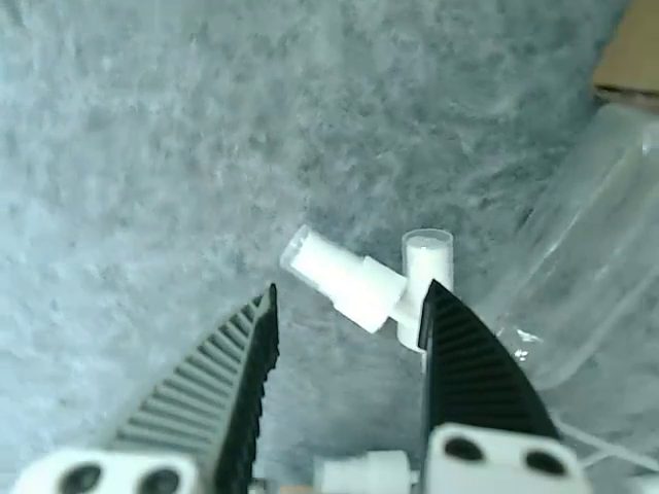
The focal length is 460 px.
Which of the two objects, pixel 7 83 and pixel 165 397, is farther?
pixel 7 83

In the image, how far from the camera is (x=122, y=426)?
0.084 meters

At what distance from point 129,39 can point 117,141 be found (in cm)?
3.4

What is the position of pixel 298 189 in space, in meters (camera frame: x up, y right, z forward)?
(0.022, -0.011, 0.170)

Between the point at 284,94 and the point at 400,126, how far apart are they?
0.134ft

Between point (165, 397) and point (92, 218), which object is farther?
point (92, 218)

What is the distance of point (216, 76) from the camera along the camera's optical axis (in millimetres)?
155

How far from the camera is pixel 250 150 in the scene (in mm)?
165

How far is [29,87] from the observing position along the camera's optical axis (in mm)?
157

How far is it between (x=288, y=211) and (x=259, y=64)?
5.1 centimetres

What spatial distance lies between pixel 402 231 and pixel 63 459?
13.1 centimetres

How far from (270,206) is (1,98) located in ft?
0.320

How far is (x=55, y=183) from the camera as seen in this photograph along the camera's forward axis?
0.170 m

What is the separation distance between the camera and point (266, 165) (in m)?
0.167

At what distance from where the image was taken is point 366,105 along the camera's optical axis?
0.519 ft

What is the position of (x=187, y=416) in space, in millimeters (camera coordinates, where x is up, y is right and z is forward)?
(-31, -26, 86)

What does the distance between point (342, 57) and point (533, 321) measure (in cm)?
12.3

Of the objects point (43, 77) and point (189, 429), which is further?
point (43, 77)

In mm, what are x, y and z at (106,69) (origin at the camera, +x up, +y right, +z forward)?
(60, -74, 155)

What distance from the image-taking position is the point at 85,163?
0.547 ft

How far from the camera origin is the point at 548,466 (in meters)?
0.073
